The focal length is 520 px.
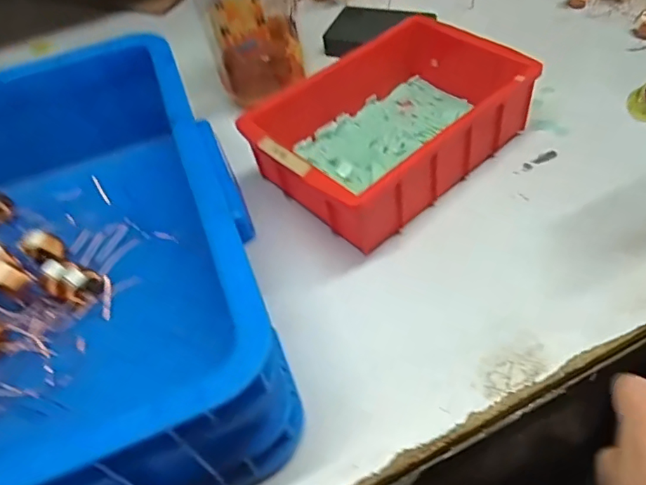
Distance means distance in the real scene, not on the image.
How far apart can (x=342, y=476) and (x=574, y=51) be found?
432mm

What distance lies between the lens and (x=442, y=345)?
0.31 metres

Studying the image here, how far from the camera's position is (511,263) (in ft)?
1.13

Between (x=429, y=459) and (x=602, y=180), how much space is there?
0.25m

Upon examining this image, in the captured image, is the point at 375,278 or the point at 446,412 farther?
the point at 375,278

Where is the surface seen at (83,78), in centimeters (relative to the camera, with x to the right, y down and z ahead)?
(-18.1, -12.5, 40.4)

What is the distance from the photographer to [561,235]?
1.160 feet

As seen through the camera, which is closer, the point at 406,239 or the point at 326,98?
the point at 406,239

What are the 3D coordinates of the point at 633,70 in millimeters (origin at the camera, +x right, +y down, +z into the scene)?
(284, -157, 449)

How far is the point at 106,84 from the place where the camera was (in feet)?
1.34

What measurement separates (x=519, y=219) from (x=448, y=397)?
14.9cm

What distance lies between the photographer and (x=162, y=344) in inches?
13.06

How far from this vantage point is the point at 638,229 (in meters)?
0.34

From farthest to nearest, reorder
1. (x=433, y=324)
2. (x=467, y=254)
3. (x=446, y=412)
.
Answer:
(x=467, y=254)
(x=433, y=324)
(x=446, y=412)

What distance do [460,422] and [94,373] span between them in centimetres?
21.9

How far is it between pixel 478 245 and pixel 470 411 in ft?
0.39

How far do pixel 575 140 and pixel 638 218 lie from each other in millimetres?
88

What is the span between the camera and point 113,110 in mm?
419

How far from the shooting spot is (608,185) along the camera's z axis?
37.3cm

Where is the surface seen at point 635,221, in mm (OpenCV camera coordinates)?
(221, -15, 349)

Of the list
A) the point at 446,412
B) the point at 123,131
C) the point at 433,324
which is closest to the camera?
the point at 446,412

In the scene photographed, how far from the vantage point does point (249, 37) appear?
42.5cm

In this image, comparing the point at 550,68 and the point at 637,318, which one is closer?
the point at 637,318
